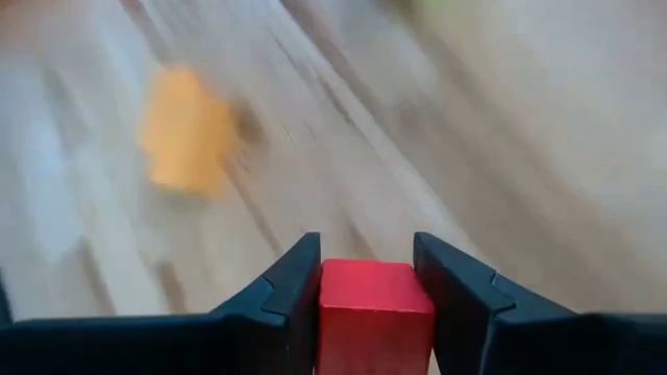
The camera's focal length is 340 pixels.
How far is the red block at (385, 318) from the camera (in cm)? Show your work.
Real size ≈ 2.7 cm
Edges: (319, 316), (434, 320)
Apparent size = √((434 - 319)² + (320 - 316)²) = 115 px
Depth = focal length · real size / apparent size = 340 · 2.7 / 115 = 8.0 cm
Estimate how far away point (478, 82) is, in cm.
18.2
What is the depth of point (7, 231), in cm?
28.0
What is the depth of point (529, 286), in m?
0.160
